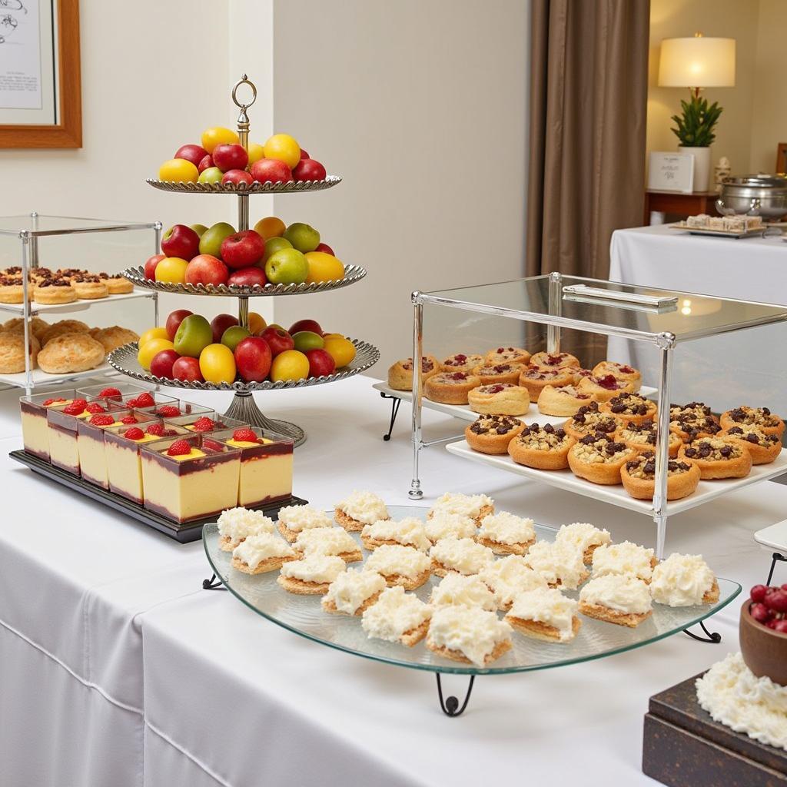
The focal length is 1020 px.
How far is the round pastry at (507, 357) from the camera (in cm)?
156.3
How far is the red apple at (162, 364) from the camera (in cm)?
150.8
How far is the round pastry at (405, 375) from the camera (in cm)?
165.6
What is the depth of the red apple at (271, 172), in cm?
148.0
